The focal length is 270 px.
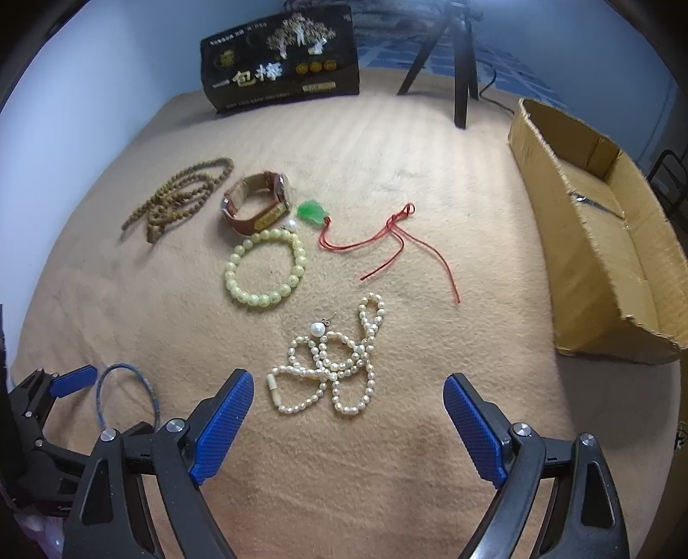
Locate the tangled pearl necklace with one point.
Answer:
[331,361]

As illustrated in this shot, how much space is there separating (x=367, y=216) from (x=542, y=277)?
0.453 ft

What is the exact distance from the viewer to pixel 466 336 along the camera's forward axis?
0.470 ft

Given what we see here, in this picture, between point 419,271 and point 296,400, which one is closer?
point 296,400

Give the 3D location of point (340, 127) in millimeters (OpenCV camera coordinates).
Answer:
(-7, -191, 252)

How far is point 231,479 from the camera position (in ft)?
0.389

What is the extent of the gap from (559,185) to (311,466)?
22.4 centimetres

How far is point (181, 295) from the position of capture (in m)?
0.174

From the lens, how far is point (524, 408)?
0.394 feet

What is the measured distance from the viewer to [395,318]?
0.500 ft

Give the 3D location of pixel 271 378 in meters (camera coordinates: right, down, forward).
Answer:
(-0.042, 0.045, 0.141)

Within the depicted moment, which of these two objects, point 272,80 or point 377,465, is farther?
point 272,80

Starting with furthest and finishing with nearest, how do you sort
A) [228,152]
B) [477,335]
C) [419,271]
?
1. [228,152]
2. [419,271]
3. [477,335]

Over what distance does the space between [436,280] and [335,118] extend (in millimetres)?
242

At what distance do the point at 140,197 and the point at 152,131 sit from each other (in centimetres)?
29.4

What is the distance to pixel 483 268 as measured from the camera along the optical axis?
0.527ft

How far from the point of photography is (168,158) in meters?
0.280

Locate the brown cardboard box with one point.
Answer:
[602, 241]

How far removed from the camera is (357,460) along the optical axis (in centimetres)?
12.1
